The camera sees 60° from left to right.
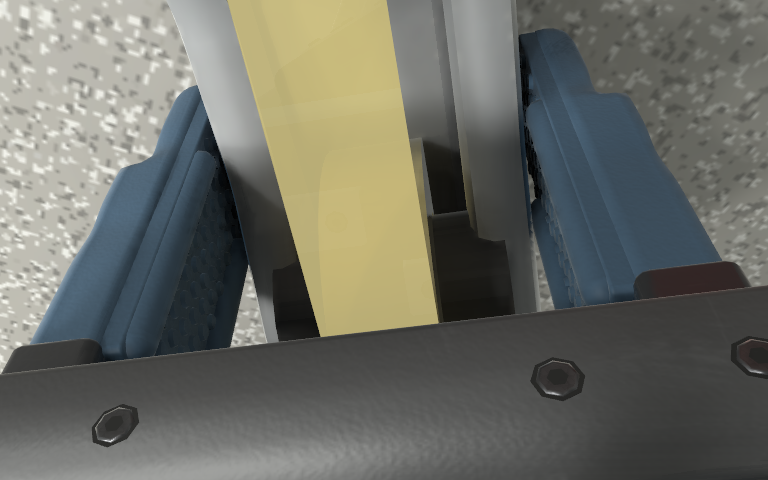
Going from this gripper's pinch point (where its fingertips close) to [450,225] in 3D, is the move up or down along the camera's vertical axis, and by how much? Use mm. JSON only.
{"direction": "down", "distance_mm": 25}

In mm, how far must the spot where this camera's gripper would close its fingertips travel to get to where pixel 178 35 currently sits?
68

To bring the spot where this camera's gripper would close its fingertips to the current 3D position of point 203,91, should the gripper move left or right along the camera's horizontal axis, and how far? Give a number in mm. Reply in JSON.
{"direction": "left", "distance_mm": 31}

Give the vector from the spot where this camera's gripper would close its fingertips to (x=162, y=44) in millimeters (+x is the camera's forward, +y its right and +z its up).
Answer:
(32, -59, 25)

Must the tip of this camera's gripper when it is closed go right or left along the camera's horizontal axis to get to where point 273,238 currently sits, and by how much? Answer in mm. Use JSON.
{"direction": "left", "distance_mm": 20}

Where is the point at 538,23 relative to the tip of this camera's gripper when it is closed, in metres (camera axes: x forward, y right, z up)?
(0.028, 0.043, 0.030)

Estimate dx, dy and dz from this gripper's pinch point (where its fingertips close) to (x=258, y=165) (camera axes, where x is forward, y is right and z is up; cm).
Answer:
(-2.5, -2.2, -1.4)

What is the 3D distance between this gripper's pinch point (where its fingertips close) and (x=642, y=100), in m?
0.088

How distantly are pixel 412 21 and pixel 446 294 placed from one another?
0.167 ft

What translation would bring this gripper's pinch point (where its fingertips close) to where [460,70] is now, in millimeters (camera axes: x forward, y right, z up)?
(-34, 15, 1)

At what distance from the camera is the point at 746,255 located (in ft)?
0.766

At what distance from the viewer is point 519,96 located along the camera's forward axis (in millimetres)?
120

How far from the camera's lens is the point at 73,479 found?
62 mm

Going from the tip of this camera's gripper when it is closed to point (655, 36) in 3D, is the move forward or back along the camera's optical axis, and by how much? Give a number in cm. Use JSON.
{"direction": "forward", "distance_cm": 3.0}

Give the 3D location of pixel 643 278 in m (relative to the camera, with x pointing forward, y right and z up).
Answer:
(0.080, 0.031, -0.005)

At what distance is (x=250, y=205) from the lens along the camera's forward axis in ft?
0.427

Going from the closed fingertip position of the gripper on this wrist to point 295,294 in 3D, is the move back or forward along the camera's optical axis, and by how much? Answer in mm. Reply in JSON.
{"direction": "back", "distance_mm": 20}

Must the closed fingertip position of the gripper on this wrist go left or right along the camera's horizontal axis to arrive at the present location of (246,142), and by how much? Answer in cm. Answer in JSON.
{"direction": "left", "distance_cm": 2.4}

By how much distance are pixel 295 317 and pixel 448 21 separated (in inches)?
2.42

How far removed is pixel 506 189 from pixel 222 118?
0.177ft
